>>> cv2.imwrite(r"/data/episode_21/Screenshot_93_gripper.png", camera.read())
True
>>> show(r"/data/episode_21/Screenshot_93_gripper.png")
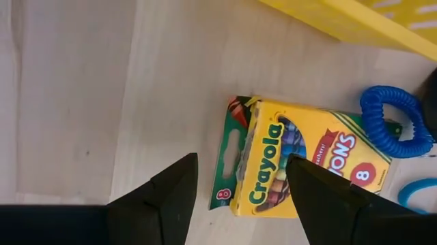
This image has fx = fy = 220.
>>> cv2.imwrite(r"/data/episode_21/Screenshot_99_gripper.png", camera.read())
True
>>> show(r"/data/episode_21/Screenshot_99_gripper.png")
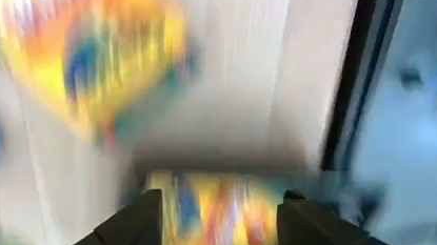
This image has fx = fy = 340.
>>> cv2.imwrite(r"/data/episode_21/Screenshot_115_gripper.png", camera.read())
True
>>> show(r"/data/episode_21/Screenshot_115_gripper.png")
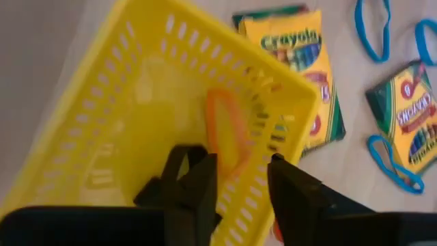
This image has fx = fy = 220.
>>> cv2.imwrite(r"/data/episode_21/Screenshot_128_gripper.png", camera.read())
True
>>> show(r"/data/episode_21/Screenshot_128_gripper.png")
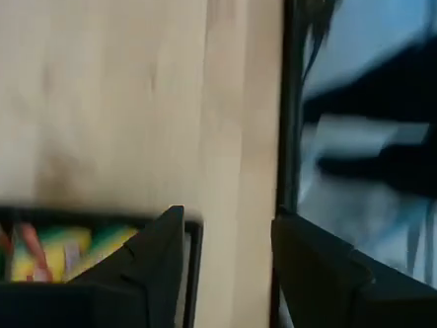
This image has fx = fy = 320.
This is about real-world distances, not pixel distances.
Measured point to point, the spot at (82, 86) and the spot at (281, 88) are 21.7 cm apart.
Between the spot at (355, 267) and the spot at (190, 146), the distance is 25.5 cm.
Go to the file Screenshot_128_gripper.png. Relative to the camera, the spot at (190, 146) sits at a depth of 31.4 cm.
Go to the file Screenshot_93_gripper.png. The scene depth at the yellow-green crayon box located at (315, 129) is 12.7 cm.
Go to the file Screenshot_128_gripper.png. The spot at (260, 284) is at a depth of 34.6 cm.
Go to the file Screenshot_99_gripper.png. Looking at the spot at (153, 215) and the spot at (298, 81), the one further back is the spot at (298, 81).
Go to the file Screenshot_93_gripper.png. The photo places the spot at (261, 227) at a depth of 14.3 cm.
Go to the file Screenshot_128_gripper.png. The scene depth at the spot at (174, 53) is 31.0 cm.
